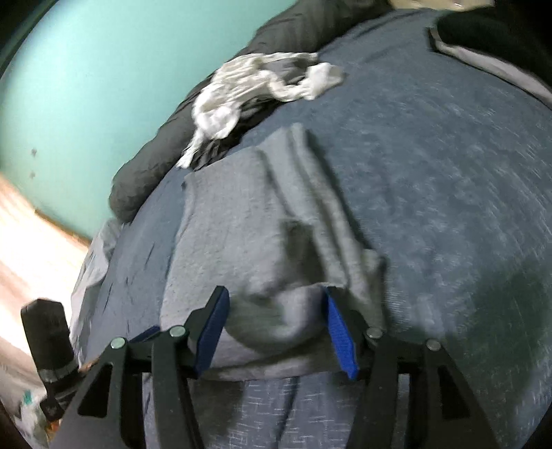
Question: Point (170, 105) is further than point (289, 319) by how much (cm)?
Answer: 78.1 centimetres behind.

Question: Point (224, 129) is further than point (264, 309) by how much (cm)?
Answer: 34.3 centimetres behind.

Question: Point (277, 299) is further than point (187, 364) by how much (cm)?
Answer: 6.8 centimetres behind.

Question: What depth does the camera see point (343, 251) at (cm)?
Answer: Roughly 14.5 centimetres from the viewpoint.

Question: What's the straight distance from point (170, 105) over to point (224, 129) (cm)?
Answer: Approximately 76.8 centimetres.

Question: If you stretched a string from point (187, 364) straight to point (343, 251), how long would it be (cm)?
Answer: Around 12.1 centimetres.

